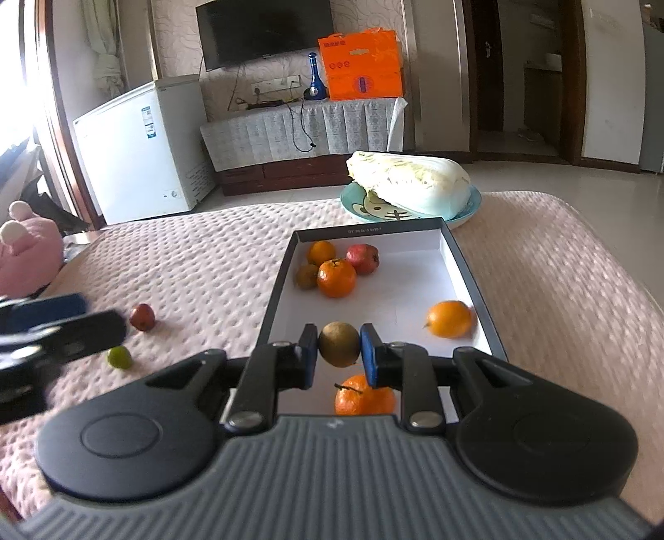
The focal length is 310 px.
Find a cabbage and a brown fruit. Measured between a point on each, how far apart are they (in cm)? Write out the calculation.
Cabbage: pixel (427, 186), depth ≈ 37.3 cm
Brown fruit: pixel (337, 340), depth ≈ 13.0 cm
Offset in the image plane ≈ 16.8 cm
Depth offset = 37.3 - 13.0 = 24.3 cm
Straight-line distance = √(offset in the image plane² + depth offset²) = √(16.8² + 24.3²) = 29.5 cm
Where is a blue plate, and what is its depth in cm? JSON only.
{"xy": [353, 194], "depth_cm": 47.6}
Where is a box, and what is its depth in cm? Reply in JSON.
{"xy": [423, 271], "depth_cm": 33.1}
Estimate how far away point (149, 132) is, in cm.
147.8
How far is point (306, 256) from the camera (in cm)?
35.4
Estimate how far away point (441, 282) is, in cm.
31.2
